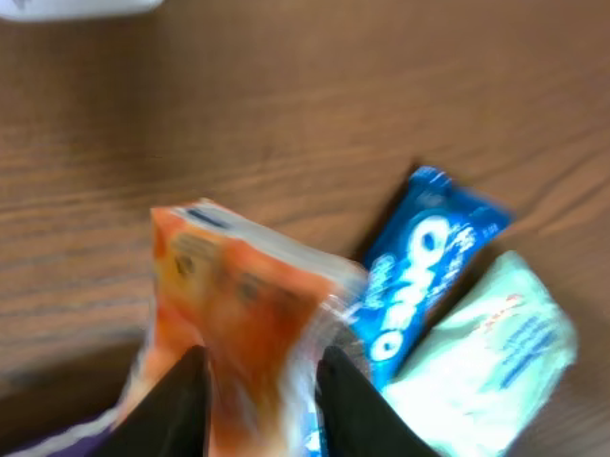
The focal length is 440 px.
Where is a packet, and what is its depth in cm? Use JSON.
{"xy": [471, 388], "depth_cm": 25.7}
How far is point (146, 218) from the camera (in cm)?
23.4
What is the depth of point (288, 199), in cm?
25.9
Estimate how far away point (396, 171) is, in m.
0.28
